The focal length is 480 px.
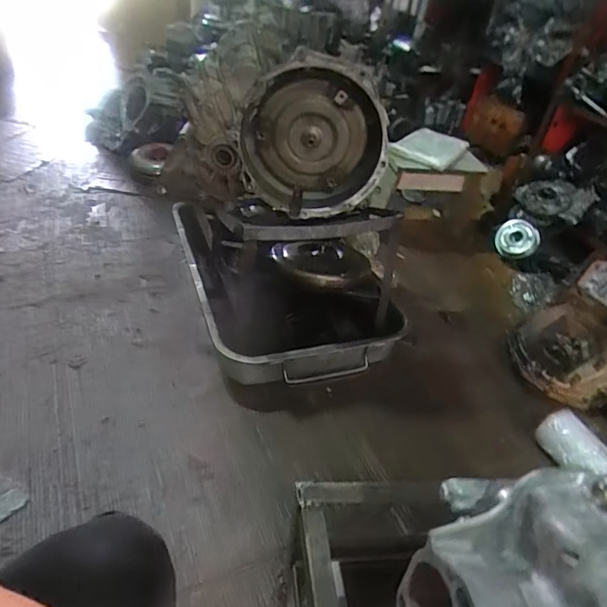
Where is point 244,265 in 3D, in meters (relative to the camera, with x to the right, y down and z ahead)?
(-0.155, -0.102, 1.261)

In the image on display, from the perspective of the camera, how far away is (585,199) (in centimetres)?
187.6

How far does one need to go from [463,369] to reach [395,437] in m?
0.26

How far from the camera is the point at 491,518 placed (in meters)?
0.32

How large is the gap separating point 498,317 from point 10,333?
1.53m

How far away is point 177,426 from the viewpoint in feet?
3.49

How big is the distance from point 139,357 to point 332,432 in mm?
541

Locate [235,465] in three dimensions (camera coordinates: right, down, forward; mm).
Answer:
(-141, 335, 982)

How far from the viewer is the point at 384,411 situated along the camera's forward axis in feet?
3.76

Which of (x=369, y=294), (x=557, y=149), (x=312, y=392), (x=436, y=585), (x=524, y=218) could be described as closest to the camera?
(x=436, y=585)

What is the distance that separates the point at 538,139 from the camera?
2187 millimetres

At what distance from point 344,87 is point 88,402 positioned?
3.028 ft

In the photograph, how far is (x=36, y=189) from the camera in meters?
2.38

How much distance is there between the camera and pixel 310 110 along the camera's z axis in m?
1.11

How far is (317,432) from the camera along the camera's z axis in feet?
3.66

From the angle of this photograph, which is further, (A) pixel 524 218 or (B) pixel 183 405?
(A) pixel 524 218

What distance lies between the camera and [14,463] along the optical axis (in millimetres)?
978

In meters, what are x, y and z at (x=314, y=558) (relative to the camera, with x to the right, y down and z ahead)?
(0.013, 0.299, 0.558)

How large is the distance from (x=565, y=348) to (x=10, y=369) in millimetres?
1491

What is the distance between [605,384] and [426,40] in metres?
2.06

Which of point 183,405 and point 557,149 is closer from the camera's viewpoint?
point 183,405

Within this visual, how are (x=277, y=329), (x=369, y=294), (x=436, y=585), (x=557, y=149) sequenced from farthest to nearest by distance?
1. (x=557, y=149)
2. (x=277, y=329)
3. (x=369, y=294)
4. (x=436, y=585)

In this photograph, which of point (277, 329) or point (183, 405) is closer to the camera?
point (183, 405)
